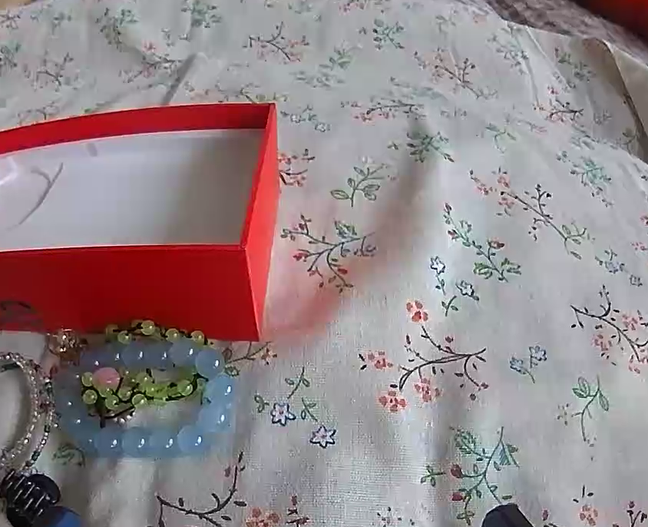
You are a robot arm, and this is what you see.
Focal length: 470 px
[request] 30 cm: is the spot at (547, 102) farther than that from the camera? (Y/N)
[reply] Y
